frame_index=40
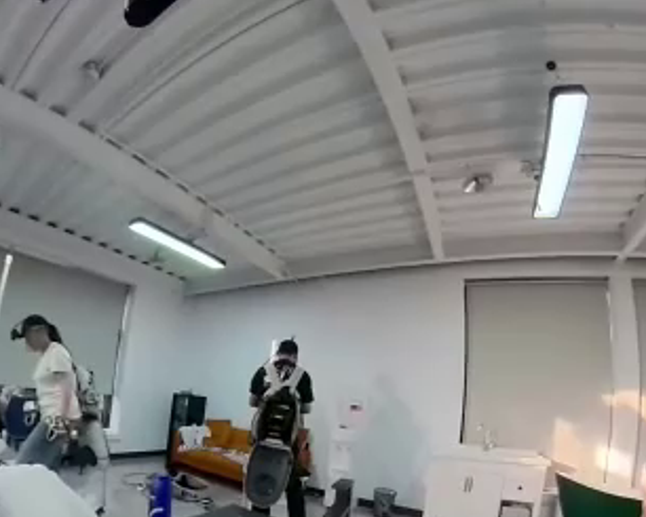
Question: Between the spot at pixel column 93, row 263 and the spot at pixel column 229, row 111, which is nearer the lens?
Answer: spot at pixel column 229, row 111

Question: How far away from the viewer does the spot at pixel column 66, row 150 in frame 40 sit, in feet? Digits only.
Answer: 6.5

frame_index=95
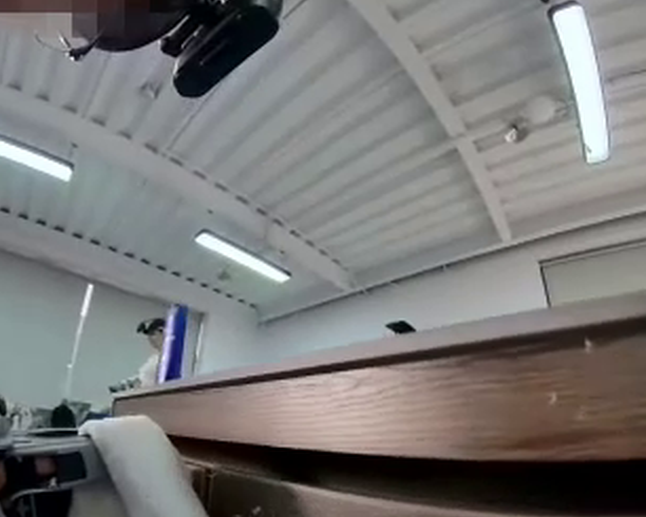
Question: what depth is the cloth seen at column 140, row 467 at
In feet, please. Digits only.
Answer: 0.5

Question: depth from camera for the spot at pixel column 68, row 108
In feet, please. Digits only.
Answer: 6.9

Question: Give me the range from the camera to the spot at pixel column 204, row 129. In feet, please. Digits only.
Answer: 8.3

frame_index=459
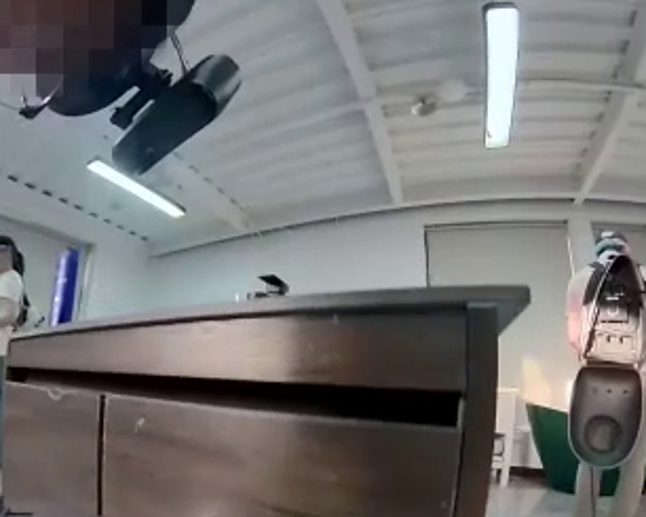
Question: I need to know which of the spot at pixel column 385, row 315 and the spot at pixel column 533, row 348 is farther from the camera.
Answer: spot at pixel column 533, row 348

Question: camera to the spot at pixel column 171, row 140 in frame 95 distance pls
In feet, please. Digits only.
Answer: 8.4

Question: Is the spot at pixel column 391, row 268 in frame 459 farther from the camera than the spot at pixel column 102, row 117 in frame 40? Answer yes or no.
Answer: yes

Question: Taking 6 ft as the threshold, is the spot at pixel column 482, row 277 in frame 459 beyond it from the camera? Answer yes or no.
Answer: yes

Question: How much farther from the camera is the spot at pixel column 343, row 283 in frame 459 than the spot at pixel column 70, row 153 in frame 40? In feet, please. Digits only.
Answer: 6.3

